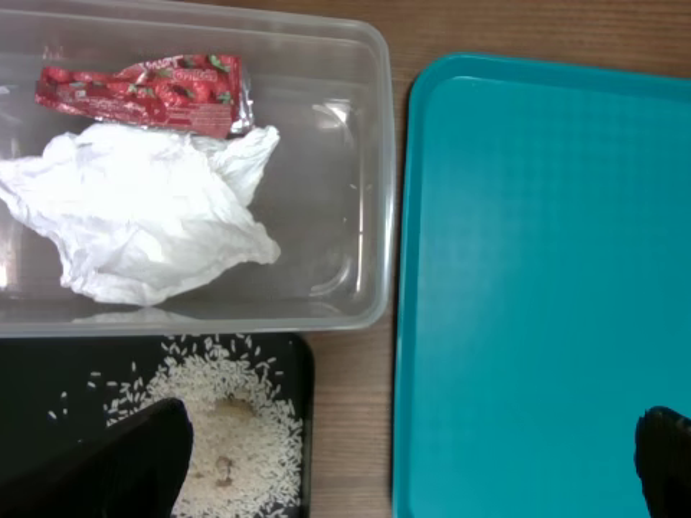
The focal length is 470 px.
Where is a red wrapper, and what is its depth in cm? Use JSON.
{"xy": [179, 92], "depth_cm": 32.4}
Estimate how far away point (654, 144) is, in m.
0.425
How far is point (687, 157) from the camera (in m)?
0.431
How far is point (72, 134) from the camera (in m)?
0.318
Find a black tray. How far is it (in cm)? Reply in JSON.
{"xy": [9, 436], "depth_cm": 33.3}
